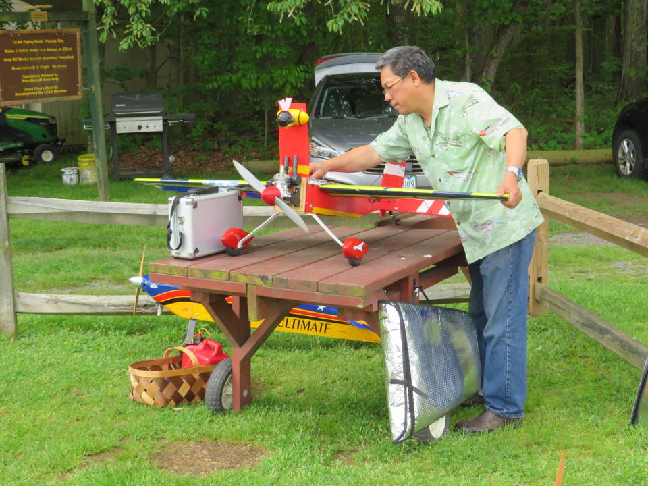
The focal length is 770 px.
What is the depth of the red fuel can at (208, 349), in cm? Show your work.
Edges: (181, 360), (228, 356)
Real size ≈ 27.9 cm
Size in the image = √((228 - 181)² + (360 - 356)²) = 47 px
Depth = focal length · real size / size in the image = 770 · 27.9 / 47 = 457.1 cm
